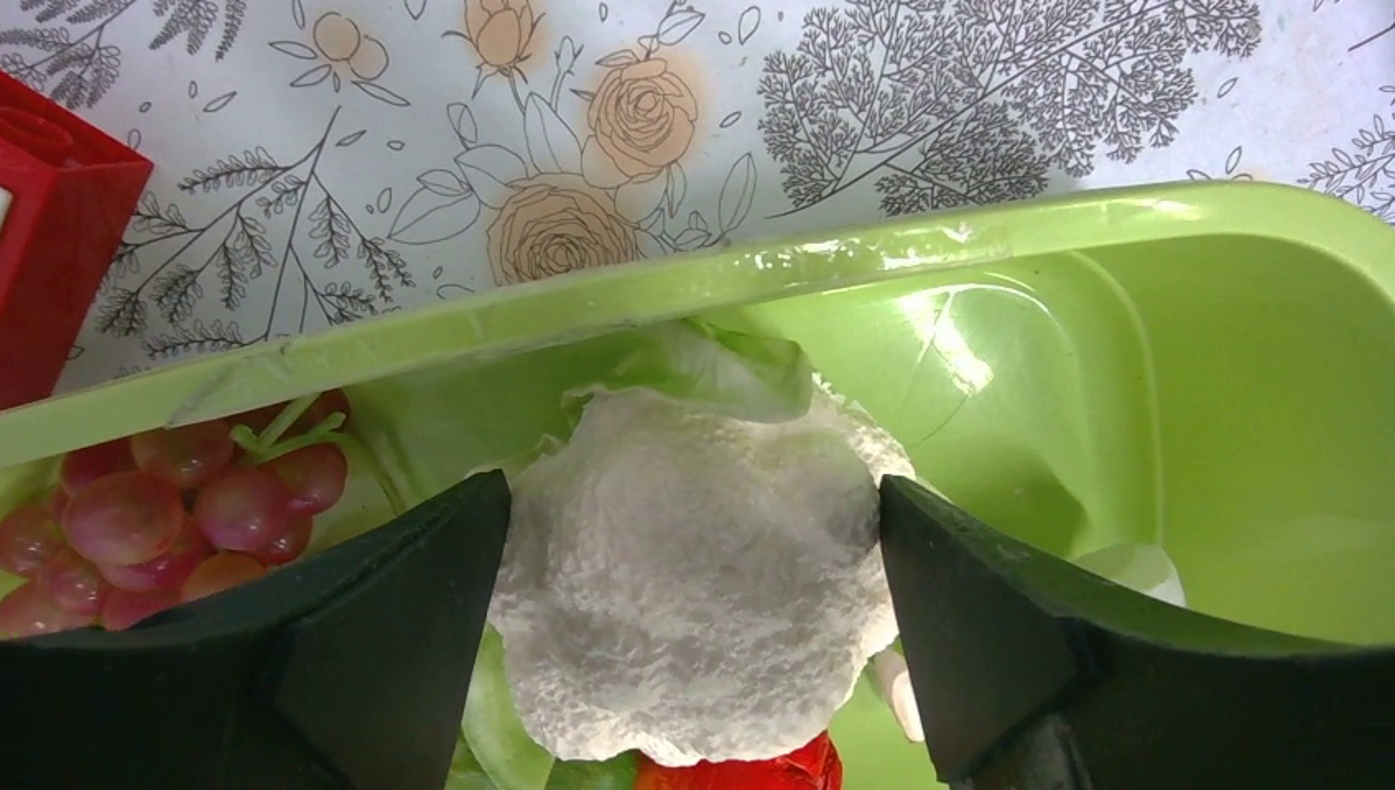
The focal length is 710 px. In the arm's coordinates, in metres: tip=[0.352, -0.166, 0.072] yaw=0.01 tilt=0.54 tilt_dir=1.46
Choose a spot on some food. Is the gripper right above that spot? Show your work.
Food: pixel (181, 509)
Where the gripper would land: (690, 491)
Offset right in the picture ≈ -0.109 m
Offset up in the picture ≈ -0.005 m
Picture right, in the arm's axes = (cos(yaw), sin(yaw)) = (cos(0.01), sin(0.01)) = (1.000, 0.010)
Picture up, in the arm's axes = (-sin(yaw), cos(yaw)) = (-0.010, 1.000)
Move = offset right * picture right + offset up * picture up = -0.109 * (1.000, 0.010) + (-0.005) * (-0.010, 1.000) = (-0.109, -0.006) m
Goal = tip + move = (0.352, -0.166) + (-0.109, -0.006) = (0.243, -0.172) m
Length of the move = sqrt((-0.109)^2 + (-0.006)^2) = 0.109 m
Lined up (within 0.02 m)? 0.109 >= 0.02, so no
